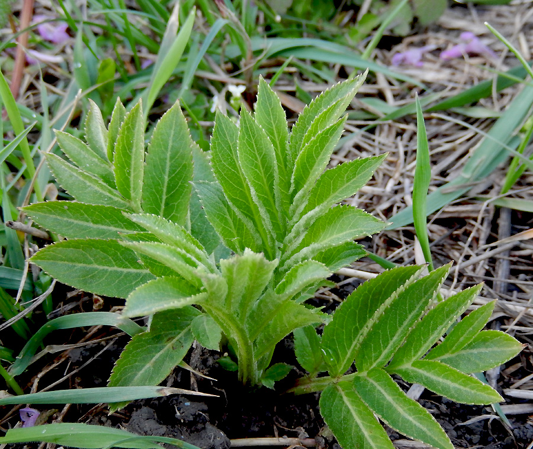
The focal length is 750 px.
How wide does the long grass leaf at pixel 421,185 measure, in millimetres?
8
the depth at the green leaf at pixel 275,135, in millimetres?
335
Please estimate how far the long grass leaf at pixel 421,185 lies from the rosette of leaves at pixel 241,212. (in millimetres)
99
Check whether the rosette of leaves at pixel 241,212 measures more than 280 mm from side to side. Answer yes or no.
no
